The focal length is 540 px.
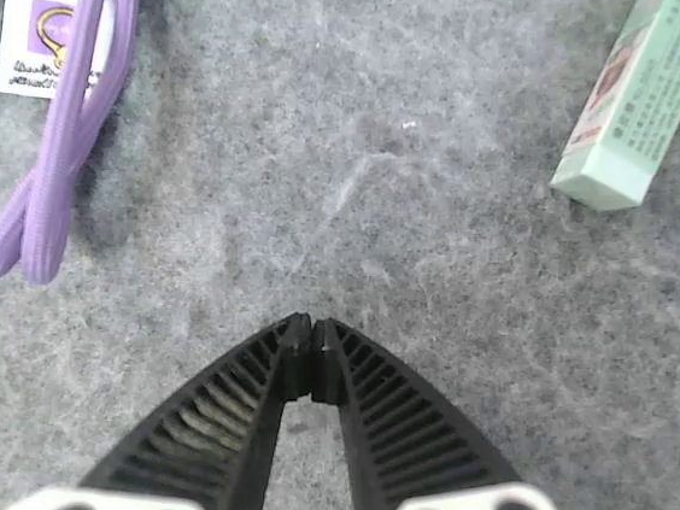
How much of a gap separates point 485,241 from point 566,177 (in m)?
0.025

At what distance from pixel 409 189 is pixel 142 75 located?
80 mm

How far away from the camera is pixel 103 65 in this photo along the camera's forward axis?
150mm

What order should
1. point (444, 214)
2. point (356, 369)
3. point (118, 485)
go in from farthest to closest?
1. point (444, 214)
2. point (356, 369)
3. point (118, 485)

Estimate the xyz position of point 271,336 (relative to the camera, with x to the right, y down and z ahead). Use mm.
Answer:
(-15, 18, 123)

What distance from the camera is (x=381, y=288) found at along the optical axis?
0.139 m

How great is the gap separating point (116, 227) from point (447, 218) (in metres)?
0.088

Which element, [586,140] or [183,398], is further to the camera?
[586,140]

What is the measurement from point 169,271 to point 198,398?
0.053 m

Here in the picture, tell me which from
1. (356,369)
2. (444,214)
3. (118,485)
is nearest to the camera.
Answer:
(118,485)

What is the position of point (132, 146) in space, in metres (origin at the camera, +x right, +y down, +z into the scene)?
(-0.056, -0.030, 0.149)

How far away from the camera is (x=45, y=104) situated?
153mm

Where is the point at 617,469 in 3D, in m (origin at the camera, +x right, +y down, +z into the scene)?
(0.067, 0.052, 0.130)

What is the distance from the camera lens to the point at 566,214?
13.7 centimetres

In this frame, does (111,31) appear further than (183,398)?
Yes

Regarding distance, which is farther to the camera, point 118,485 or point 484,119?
point 484,119

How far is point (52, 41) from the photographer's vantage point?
0.505 ft

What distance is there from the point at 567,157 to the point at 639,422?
67 mm

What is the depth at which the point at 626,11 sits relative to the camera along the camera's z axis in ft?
0.466

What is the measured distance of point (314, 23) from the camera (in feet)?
0.488

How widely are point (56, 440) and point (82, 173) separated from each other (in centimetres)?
7.0

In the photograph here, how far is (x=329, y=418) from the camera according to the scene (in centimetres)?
13.8

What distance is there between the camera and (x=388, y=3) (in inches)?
5.80
